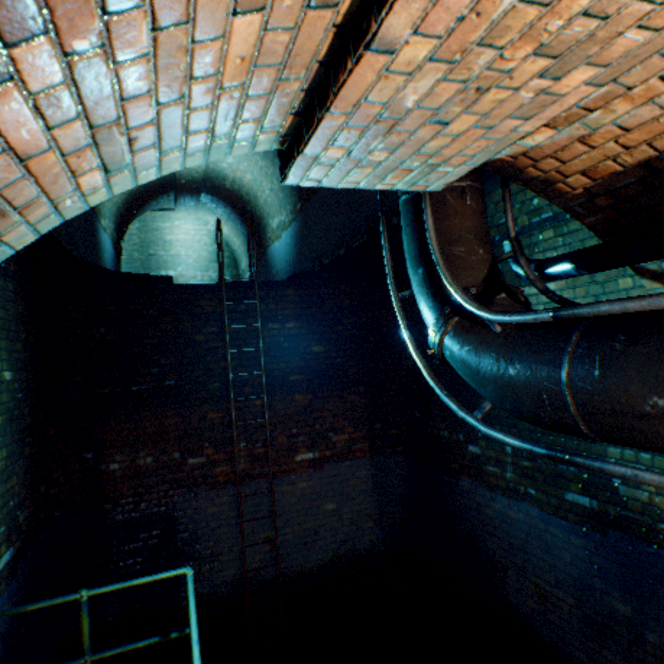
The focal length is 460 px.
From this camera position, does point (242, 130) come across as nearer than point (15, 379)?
Yes

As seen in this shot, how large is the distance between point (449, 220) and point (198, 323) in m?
4.52

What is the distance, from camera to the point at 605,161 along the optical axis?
1.96 meters

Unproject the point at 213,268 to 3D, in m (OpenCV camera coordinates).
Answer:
(-5.30, -2.87, 20.95)

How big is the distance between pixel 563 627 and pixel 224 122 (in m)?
5.01

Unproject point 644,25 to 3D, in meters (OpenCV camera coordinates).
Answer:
(0.78, -0.77, 1.13)

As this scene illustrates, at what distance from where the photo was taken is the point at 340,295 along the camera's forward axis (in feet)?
22.6

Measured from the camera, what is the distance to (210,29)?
1.06m

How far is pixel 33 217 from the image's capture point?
1.48 m

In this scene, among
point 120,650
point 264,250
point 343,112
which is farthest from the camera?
point 264,250

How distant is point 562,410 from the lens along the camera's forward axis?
1.63 m

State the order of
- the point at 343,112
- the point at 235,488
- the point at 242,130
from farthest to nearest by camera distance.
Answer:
the point at 235,488
the point at 242,130
the point at 343,112

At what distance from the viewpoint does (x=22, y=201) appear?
1.35 m

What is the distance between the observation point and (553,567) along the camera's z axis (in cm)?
430

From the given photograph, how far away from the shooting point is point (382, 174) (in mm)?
2012

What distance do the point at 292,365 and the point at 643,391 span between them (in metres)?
5.48

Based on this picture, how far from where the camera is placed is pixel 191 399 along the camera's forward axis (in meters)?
6.13

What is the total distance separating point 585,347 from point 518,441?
0.47 meters

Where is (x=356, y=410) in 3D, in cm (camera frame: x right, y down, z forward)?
(37, 115, 685)

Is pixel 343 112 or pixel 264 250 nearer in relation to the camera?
pixel 343 112

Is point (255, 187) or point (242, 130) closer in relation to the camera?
point (242, 130)

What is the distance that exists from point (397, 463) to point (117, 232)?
461 inches

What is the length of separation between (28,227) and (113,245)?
13178 mm
